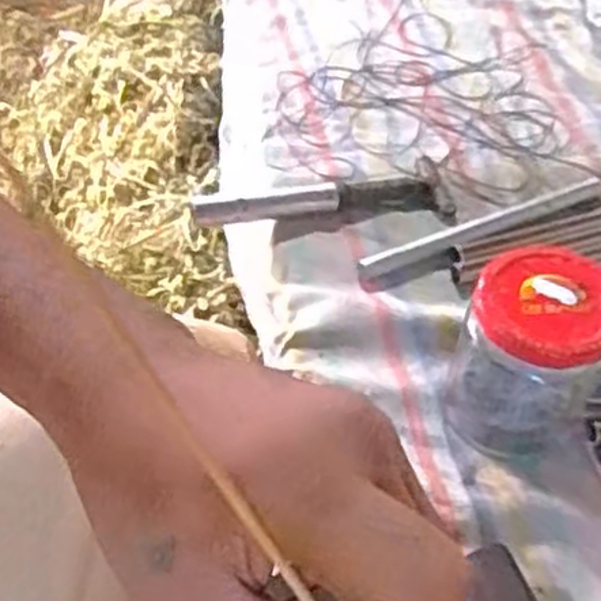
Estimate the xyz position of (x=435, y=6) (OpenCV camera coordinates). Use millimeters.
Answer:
(101, -223, 737)

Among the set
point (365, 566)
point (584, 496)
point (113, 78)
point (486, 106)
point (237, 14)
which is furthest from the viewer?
point (113, 78)

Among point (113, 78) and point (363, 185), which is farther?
point (113, 78)

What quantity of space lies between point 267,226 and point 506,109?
0.658ft

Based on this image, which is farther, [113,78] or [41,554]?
[113,78]

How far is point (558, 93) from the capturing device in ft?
2.203

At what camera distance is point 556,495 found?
18.02 inches

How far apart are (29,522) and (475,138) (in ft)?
1.257

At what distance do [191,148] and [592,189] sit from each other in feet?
2.215

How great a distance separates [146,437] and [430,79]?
517 mm

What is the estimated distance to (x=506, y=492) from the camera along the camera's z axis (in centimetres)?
46.0

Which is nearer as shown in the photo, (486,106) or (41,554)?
(41,554)

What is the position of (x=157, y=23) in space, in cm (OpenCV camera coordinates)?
(-20.3, -38.5, 129.8)

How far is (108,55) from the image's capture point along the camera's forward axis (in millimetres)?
1284

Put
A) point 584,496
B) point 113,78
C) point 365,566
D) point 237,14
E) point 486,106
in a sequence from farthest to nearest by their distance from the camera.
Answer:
point 113,78
point 237,14
point 486,106
point 584,496
point 365,566

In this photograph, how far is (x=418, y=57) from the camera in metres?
0.694

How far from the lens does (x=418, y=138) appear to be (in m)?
0.635

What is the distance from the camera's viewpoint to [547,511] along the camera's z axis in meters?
0.451

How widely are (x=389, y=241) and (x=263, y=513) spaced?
0.388 metres

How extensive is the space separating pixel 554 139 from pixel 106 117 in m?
0.770

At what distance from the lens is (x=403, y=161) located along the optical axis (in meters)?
0.614

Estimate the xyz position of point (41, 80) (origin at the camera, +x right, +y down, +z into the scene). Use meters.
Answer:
(-0.390, -0.329, 1.368)

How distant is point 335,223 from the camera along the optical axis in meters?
0.578
